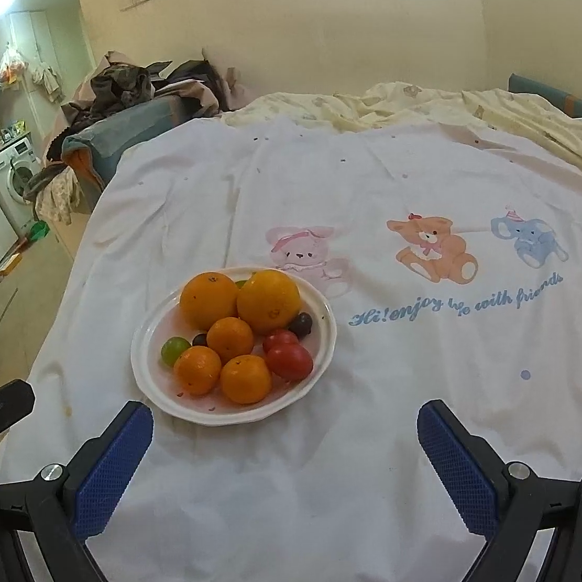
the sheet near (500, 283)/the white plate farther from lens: The sheet
